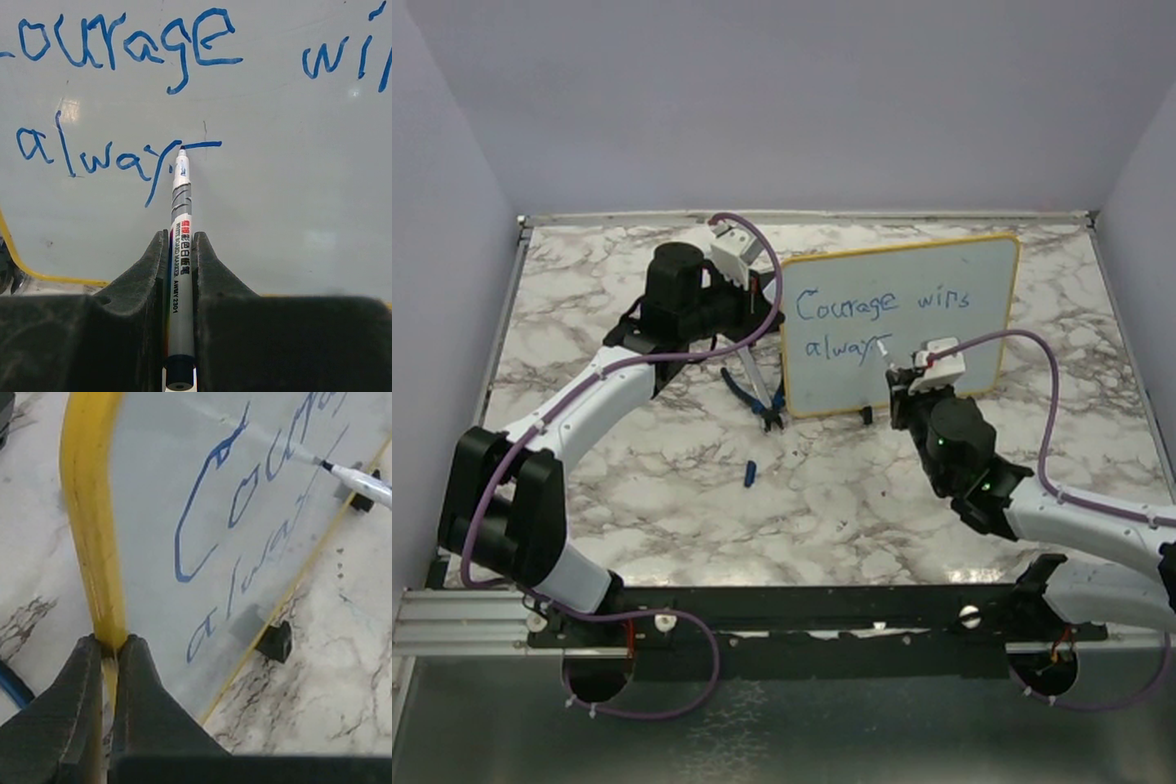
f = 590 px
Depth-wise, point (342, 627) exceeds point (80, 632) by seven centimetres.
Along the camera's viewing axis, point (376, 718) is forty centimetres out.
Point (86, 719) appears at a camera distance of nine centimetres.
